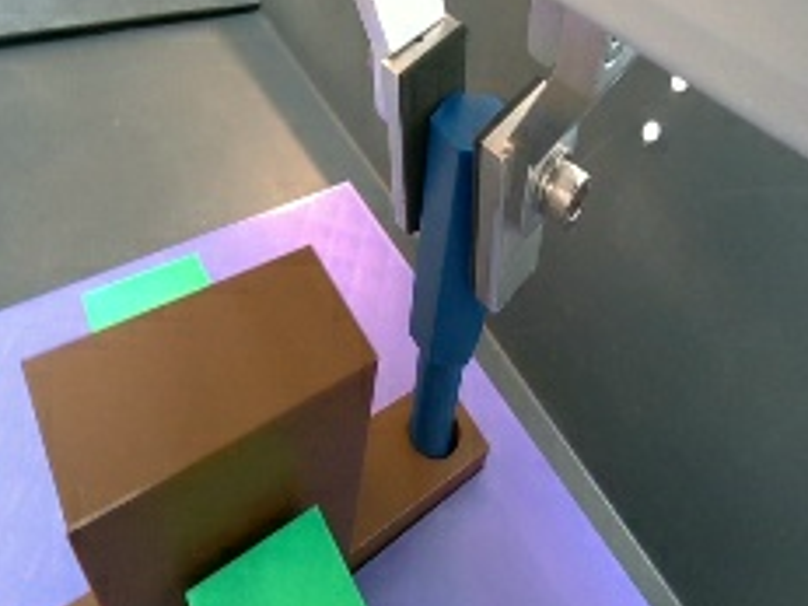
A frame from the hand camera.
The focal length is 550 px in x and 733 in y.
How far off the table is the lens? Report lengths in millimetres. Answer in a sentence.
The camera is at 221 millimetres.

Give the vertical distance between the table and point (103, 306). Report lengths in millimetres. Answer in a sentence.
It's 108 millimetres up.

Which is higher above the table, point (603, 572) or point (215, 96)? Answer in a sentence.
It's point (603, 572).

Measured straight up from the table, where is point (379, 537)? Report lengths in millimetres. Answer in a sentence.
It's 60 millimetres up.

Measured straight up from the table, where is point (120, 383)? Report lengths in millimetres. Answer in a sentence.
Its height is 133 millimetres.

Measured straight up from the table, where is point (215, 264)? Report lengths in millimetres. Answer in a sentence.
Its height is 53 millimetres.

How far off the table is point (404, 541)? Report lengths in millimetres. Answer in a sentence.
Its height is 53 millimetres.

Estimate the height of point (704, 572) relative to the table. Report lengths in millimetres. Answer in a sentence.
Its height is 16 millimetres.

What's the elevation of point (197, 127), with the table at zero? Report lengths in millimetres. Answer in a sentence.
Its height is 0 millimetres.

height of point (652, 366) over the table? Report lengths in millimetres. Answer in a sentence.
Its height is 52 millimetres.

